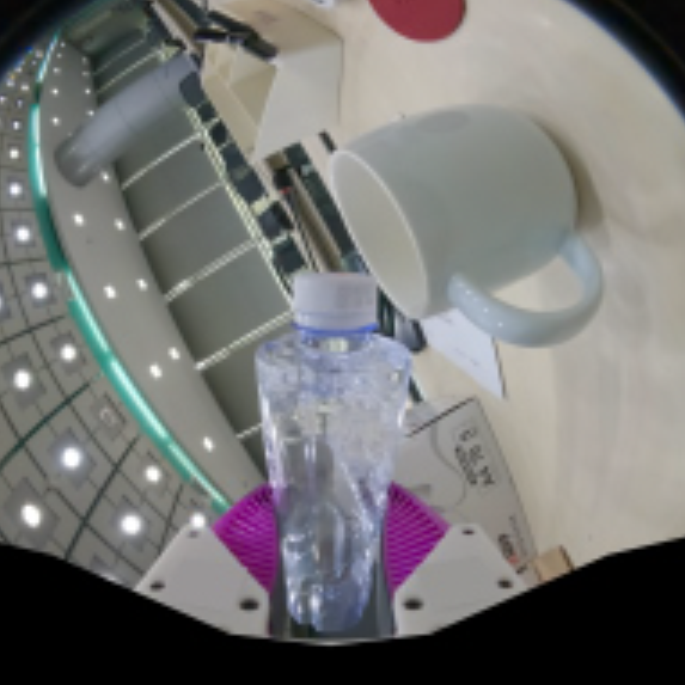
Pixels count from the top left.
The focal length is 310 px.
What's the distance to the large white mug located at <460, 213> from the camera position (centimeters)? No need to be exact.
9cm
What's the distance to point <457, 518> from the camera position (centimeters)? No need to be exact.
36cm
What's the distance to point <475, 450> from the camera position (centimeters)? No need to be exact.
38cm
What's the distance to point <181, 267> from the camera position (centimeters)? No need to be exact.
492cm
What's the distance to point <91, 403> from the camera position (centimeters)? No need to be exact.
217cm
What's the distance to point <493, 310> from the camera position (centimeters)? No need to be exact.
9cm
